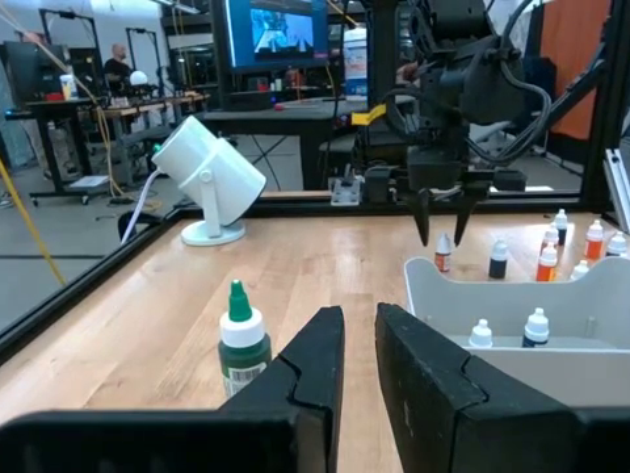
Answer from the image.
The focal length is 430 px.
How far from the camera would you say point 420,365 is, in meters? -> Point 420,365 sits about 0.072 meters away.
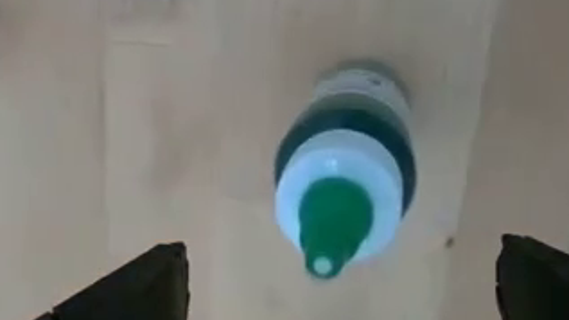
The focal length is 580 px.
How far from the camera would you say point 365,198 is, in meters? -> Point 365,198 sits about 0.121 meters away.
